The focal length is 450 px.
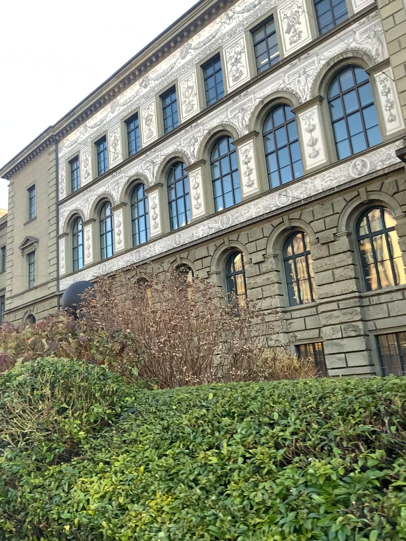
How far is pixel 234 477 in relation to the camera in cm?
272

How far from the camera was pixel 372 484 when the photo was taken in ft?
7.47

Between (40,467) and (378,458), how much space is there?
2823 mm

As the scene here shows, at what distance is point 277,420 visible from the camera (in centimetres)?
323

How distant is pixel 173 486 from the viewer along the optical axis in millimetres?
2969

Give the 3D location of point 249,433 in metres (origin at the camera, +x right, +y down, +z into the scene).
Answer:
(0.34, 1.19, 3.18)

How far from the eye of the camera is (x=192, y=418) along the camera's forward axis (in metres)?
3.74

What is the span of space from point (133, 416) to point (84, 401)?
65cm

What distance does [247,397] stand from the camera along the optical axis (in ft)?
12.7

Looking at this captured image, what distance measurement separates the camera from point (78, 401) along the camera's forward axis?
179 inches

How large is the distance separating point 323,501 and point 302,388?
1.49 m

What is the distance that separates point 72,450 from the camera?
3996mm

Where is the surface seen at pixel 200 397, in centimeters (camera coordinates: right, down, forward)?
(-1, 123, 416)

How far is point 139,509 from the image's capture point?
2.88 m

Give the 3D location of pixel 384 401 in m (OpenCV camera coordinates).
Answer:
(1.23, 0.92, 3.04)
